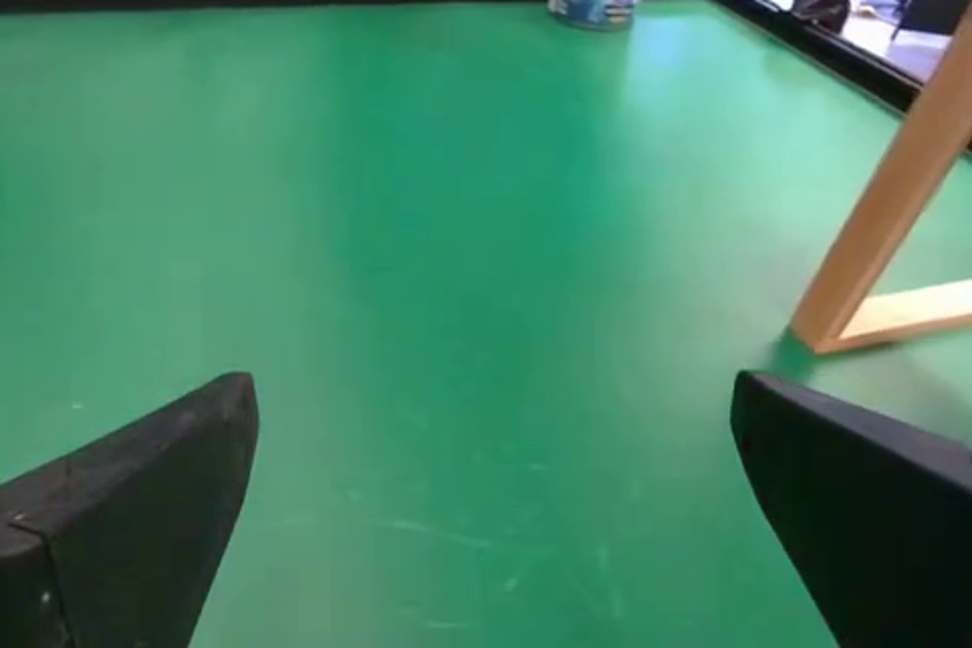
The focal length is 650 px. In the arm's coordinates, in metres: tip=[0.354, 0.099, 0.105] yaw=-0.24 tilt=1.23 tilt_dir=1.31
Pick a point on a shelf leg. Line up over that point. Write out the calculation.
Shelf leg: pixel (902, 184)
Where the gripper would land: below the image
Offset right in the image ≈ 0.164 m
Offset up in the image ≈ 0.136 m
Image right, in the arm's axes = (cos(yaw), sin(yaw)) = (cos(-0.24), sin(-0.24)) = (0.971, -0.238)
Image up, in the arm's axes = (-sin(yaw), cos(yaw)) = (0.238, 0.971)
Move = offset right × image right + offset up × image up = 0.164 × (0.971, -0.238) + 0.136 × (0.238, 0.971) = (0.192, 0.093) m
Target = tip + move = (0.354, 0.099) + (0.192, 0.093) = (0.546, 0.192) m
Length of the move = √(0.192² + 0.093²) = 0.213 m
Lined up already (within 0.02 m)? 0.213 ≥ 0.02, so no
